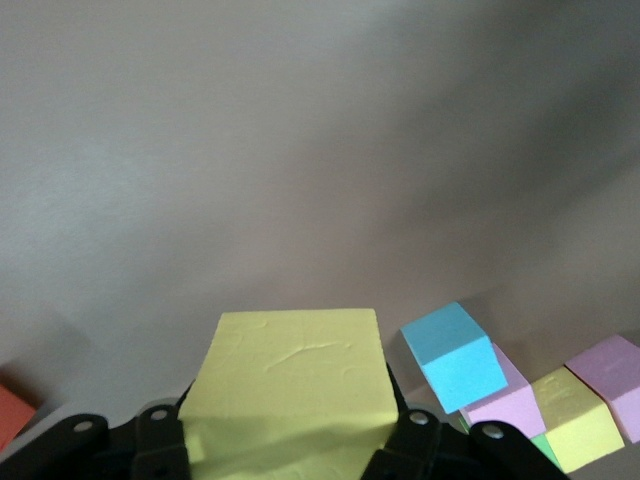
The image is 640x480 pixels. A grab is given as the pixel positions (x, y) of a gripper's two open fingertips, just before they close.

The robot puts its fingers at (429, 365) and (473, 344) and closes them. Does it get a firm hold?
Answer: No

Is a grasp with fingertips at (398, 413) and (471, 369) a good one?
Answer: No

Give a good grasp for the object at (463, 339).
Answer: [[411, 374], [491, 335]]

